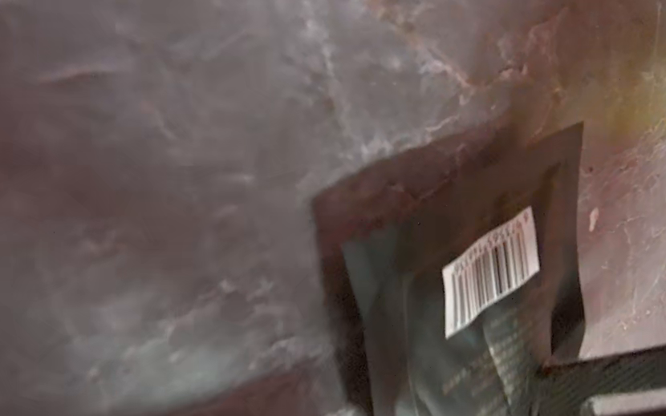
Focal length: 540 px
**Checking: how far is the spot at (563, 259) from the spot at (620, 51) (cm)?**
Roughly 6.3 centimeters.

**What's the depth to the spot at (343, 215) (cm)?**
Its depth is about 10.3 centimeters.

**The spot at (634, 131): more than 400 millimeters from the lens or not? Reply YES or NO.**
NO

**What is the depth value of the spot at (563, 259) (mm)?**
It's roughly 148 millimeters from the lens.

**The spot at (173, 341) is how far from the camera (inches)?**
3.3 inches from the camera.

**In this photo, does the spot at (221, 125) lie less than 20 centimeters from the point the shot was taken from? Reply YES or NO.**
YES

